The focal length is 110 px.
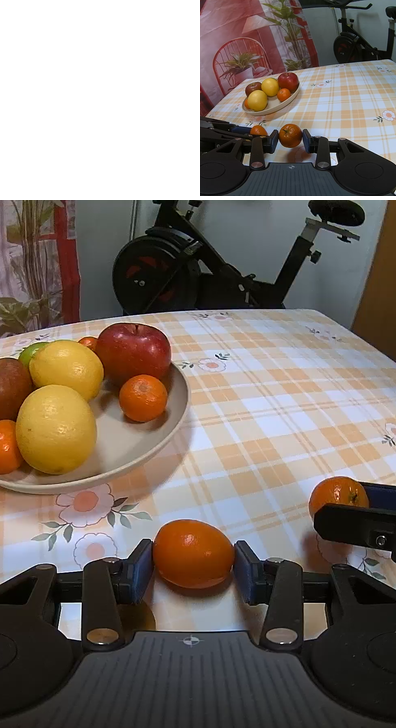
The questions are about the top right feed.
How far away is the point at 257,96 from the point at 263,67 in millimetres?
594

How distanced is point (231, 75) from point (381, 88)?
827mm

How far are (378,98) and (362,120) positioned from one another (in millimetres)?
85

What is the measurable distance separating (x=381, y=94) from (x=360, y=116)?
9.6 cm

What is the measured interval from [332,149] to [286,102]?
200 mm

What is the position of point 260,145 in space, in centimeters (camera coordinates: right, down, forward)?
(-2.8, 3.6, 7.7)

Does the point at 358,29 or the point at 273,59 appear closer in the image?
the point at 273,59

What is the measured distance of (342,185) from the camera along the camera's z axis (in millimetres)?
38

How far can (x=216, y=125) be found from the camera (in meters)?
0.163

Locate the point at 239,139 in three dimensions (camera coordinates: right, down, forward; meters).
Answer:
(-0.049, 0.035, 0.082)

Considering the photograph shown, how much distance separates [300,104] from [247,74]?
62.4 cm

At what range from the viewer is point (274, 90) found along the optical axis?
0.331m

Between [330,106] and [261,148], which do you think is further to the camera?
[330,106]

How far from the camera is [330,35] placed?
1.371m

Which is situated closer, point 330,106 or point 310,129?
point 310,129

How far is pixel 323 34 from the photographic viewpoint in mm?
1334

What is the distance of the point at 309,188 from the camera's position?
3.9cm

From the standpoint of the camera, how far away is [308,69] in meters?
0.499

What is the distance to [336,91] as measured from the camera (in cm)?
28.7

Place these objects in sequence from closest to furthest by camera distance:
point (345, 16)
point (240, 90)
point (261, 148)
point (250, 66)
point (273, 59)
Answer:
point (261, 148)
point (240, 90)
point (250, 66)
point (273, 59)
point (345, 16)

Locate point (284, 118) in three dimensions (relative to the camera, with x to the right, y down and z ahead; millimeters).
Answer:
(-31, 48, 258)

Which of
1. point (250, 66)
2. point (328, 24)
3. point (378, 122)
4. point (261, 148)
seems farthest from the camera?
point (328, 24)

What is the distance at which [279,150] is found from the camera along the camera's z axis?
185 mm
